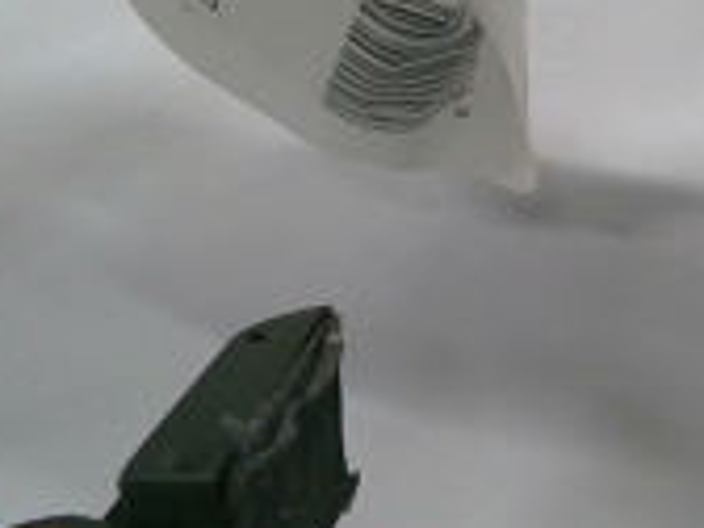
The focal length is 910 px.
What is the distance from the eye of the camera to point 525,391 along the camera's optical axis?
5.73 inches

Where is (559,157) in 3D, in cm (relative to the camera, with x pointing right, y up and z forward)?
(4.3, 2.2, 18.3)

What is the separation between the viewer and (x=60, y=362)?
0.654 feet

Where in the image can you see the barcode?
(400, 60)

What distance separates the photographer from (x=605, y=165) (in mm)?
176

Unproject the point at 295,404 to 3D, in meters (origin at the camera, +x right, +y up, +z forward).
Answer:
(-0.005, -0.013, 0.083)

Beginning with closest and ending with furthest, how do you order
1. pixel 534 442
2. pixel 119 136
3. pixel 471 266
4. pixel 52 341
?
1. pixel 534 442
2. pixel 471 266
3. pixel 52 341
4. pixel 119 136

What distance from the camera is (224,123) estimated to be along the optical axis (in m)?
0.242

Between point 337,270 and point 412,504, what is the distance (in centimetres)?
5.9

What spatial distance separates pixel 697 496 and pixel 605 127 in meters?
0.088

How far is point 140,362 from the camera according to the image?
0.189 meters

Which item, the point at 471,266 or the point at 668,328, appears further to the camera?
the point at 471,266

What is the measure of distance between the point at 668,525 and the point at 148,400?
102 millimetres

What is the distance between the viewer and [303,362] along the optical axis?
0.288 feet

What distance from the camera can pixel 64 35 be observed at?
318 mm

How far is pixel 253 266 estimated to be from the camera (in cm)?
19.7

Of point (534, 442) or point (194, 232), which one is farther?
point (194, 232)

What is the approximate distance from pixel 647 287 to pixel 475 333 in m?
0.031
